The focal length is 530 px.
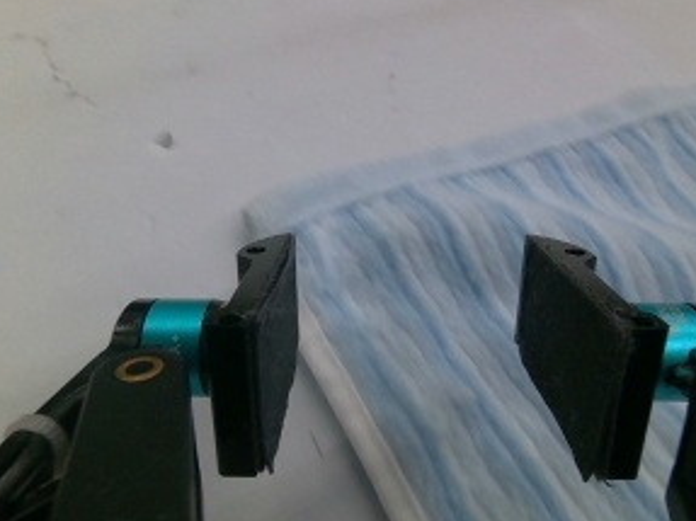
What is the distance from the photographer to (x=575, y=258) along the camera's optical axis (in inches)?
3.70

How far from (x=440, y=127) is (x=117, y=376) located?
0.476 feet

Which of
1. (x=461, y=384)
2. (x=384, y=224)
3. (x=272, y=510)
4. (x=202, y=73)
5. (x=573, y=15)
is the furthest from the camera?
(x=573, y=15)

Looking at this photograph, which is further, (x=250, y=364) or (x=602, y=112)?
(x=602, y=112)

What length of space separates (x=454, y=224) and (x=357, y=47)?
0.085 meters

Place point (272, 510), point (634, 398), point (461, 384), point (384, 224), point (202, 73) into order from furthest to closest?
point (202, 73) > point (384, 224) > point (461, 384) > point (272, 510) > point (634, 398)

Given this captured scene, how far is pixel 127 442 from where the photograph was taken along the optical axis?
0.057 m

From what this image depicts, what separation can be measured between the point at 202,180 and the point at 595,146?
0.453ft

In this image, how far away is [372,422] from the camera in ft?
0.419

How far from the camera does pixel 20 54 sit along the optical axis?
0.577 feet

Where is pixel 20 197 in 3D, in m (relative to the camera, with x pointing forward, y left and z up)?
(0.147, 0.091, 0.018)

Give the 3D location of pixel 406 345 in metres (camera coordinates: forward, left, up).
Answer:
(0.139, -0.015, -0.022)

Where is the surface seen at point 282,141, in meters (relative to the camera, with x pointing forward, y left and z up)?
(0.170, 0.021, 0.038)

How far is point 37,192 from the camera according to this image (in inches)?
5.86

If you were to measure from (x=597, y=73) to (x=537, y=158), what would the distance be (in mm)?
63

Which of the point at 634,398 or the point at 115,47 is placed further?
the point at 115,47

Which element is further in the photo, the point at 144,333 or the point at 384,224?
the point at 384,224

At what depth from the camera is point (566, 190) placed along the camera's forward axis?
0.175 meters

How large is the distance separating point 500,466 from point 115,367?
95mm

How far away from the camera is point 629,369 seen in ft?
0.233

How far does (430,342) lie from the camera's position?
140 millimetres

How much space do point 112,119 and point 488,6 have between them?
163 millimetres

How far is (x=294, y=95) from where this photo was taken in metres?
0.182
